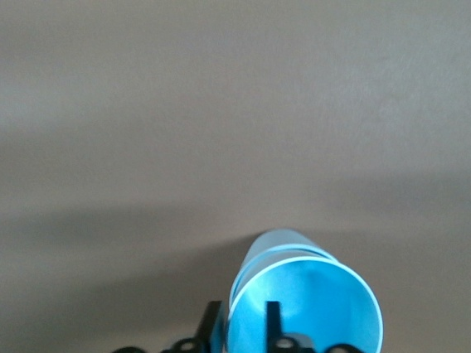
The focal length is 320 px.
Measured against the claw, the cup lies right.
